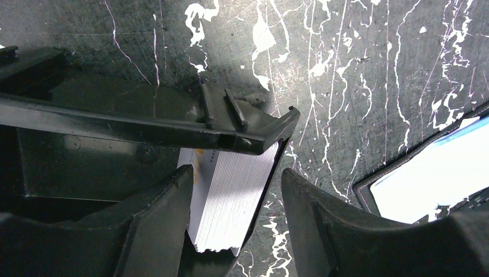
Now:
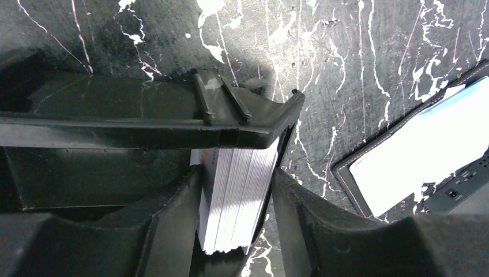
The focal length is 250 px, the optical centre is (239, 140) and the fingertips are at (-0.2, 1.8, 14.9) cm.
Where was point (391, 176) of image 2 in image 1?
[408, 197]
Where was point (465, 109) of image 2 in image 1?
[479, 139]
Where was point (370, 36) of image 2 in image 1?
[395, 72]
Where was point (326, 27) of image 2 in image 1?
[358, 64]
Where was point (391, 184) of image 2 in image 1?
[408, 204]
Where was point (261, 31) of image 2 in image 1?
[303, 65]
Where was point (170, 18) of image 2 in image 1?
[229, 53]
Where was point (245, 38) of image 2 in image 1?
[289, 70]
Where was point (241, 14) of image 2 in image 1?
[288, 51]
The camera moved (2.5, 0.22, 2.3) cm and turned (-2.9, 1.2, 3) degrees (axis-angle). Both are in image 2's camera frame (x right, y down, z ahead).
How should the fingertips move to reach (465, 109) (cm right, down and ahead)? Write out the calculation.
In image 1: (479, 139)
Lens distortion: small
Corrected for the turn = (479, 139) rotated by (2.9, -1.2, -3) degrees = (469, 114)
Shift in y = 114 − 109 = 5 px, too small to triangulate
Depth ≈ 21.4 cm
Right of the camera ≈ 19.6 cm
Down from the camera ≈ -2.7 cm
Offset = (right, down, depth) − fingertips = (19.6, -2.7, 21.4) − (-0.2, 1.8, 14.9) = (19.8, -4.5, 6.5) cm
Between the fingers? no
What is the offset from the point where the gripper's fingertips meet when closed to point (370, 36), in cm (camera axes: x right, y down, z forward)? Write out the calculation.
In image 1: (395, 72)
Lens distortion: small
Corrected for the turn = (395, 72) rotated by (2.9, -1.2, -3) degrees = (386, 51)
Shift in x = 386 − 370 = 16 px
Pixels from centre = 386 − 239 = 147 px
Depth = (focal length × move right − pixels from centre × move ahead) / shift = (250 × 2.5 − 147 × 2.3) / 16 = (625 − 338.1) / 16 = 286.9 / 16 = 17.9 cm
Right of the camera = (x − centre x) × depth / focal length = (370 − 239) × 17.9 / 250 = 9.4 cm
Down from the camera = (y − centre y) × depth / focal length = (36 − 140) × 17.9 / 250 = -7.4 cm
Offset = (right, down, depth) − fingertips = (9.4, -7.4, 17.9) − (-0.2, 1.8, 14.9) = (9.6, -9.2, 3.0) cm
Between the fingers? no
